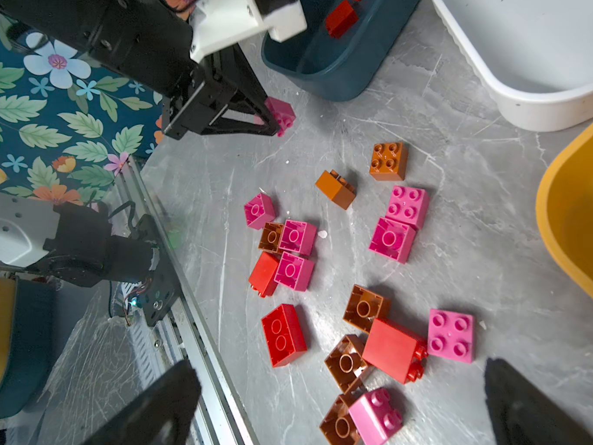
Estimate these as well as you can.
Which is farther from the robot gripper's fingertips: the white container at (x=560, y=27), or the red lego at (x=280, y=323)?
the white container
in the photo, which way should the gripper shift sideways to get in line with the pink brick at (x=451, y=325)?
right
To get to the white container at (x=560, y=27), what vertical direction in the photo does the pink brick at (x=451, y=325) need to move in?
up
